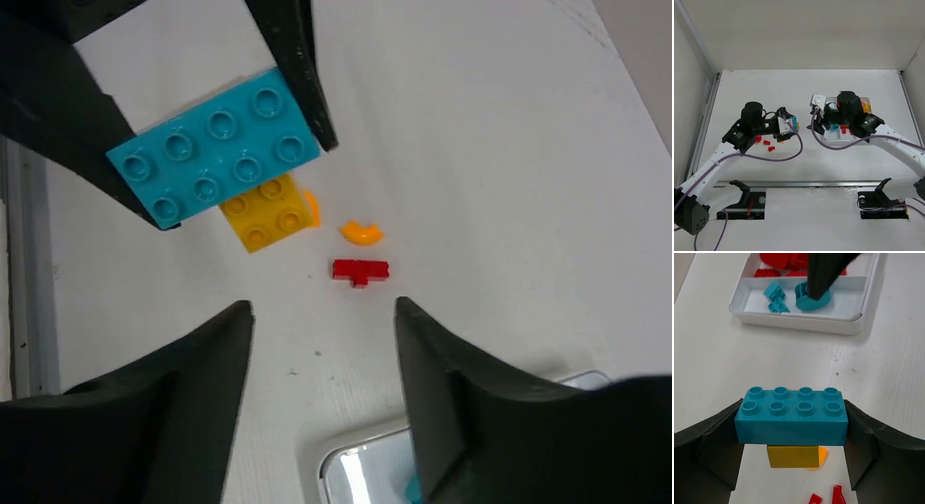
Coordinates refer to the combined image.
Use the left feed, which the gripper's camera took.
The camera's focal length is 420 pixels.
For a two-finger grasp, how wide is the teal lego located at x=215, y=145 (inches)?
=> 1.2
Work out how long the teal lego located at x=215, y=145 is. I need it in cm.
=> 6.4
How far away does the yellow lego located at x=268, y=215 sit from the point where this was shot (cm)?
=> 16.1
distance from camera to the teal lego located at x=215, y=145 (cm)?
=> 13.9
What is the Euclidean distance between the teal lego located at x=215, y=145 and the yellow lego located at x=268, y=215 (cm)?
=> 3.4
